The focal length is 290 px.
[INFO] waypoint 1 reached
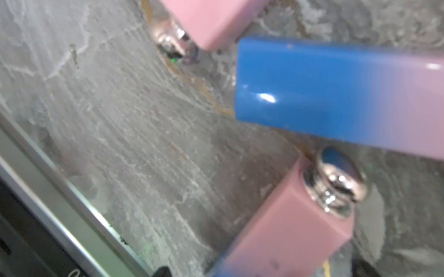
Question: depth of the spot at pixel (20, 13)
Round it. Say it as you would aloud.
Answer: five inches

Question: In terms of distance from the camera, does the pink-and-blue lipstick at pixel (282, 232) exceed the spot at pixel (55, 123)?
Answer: no

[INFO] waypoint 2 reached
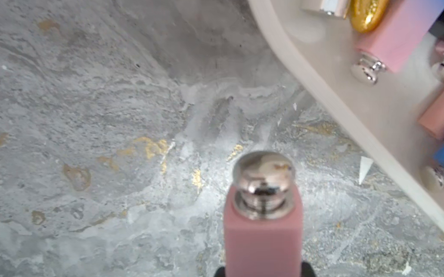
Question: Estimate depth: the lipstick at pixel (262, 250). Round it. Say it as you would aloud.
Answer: three inches

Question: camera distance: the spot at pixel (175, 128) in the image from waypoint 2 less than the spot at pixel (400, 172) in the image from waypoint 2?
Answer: no

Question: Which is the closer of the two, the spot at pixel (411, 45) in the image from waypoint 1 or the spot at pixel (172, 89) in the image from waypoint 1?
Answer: the spot at pixel (411, 45) in the image from waypoint 1

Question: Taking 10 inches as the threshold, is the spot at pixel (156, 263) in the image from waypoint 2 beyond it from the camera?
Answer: no

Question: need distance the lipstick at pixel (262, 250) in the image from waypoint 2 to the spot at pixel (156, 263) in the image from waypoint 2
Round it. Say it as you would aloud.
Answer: six inches

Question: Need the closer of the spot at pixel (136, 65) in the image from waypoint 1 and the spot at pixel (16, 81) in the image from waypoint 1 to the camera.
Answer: the spot at pixel (136, 65) in the image from waypoint 1

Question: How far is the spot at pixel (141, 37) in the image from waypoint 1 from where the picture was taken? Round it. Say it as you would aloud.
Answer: four inches

